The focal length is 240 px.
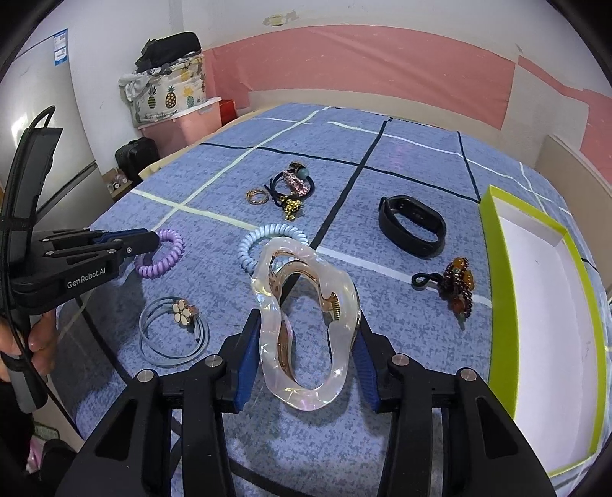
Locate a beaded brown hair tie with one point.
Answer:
(457,285)

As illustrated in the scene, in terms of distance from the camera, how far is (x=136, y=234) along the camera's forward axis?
159 mm

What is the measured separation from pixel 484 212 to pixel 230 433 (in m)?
0.292

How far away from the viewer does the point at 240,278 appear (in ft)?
0.530

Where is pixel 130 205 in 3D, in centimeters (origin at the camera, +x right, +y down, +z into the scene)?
(-22.8, -6.6, 24.1)

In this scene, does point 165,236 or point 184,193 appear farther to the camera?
point 184,193

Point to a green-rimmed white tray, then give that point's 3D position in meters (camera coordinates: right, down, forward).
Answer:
(497, 275), at (0.151, 0.015, 0.137)

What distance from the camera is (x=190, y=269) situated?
6.60 inches

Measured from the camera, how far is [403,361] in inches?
2.83

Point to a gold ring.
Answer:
(255, 197)

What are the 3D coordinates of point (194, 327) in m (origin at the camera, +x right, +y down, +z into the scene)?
(-0.069, 0.045, 0.133)

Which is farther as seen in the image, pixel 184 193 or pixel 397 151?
pixel 397 151

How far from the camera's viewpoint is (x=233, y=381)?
0.066 metres

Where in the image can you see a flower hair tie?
(180, 325)

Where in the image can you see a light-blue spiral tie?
(268, 233)

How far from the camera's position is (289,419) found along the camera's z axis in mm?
98

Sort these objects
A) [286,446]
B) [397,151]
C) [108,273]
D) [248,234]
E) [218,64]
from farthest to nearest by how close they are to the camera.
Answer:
[218,64] → [397,151] → [248,234] → [108,273] → [286,446]

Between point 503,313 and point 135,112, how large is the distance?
5.792ft

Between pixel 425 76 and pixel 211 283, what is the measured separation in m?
1.436

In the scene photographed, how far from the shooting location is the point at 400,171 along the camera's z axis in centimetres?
26.6

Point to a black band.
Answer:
[411, 226]

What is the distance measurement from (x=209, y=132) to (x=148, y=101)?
463 mm

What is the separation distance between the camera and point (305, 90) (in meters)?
1.266
